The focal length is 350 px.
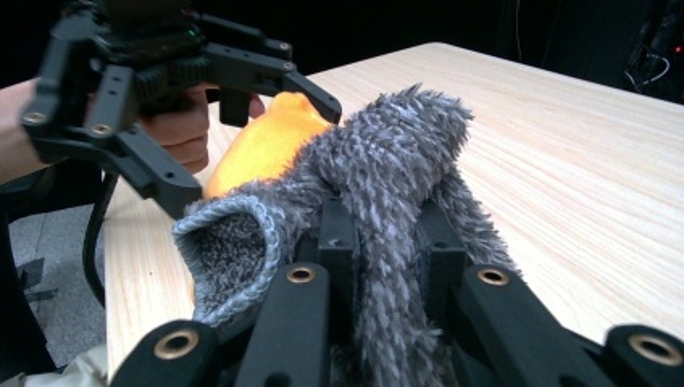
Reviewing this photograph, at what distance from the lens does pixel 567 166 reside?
32.6 cm

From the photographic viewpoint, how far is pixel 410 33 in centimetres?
118.0

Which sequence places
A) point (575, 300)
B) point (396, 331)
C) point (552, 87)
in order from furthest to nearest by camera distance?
point (552, 87)
point (575, 300)
point (396, 331)

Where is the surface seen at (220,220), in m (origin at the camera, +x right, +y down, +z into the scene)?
(-0.031, 0.007, 0.090)

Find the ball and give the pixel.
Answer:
(266,141)

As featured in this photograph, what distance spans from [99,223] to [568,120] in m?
0.503

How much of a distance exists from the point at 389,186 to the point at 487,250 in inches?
1.36

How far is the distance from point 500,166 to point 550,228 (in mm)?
87

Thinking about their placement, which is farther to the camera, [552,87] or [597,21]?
[597,21]

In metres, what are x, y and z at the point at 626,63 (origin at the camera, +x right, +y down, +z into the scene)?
(1.125, -0.512, 1.374)

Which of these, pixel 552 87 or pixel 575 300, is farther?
pixel 552 87

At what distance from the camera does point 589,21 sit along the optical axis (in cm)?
130.6

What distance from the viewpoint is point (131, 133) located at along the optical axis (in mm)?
138

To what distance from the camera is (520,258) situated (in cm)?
24.6

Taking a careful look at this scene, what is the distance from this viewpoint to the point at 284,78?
197mm

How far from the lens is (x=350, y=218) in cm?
8.0

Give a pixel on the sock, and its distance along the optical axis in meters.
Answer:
[396, 145], 0.083 meters

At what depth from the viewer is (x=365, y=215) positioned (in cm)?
7.8

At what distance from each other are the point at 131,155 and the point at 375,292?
0.363 feet
